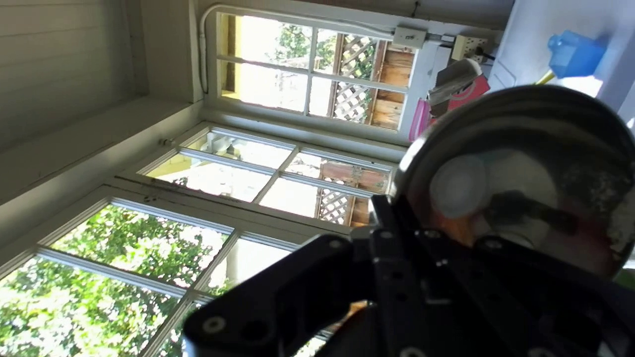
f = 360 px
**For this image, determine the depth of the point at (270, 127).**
160.6 cm

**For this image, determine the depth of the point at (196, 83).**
155.5 cm

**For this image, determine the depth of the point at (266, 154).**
157.8 cm

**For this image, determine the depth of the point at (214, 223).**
103.5 cm

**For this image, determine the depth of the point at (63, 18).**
118.4 cm

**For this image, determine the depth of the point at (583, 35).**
63.1 cm

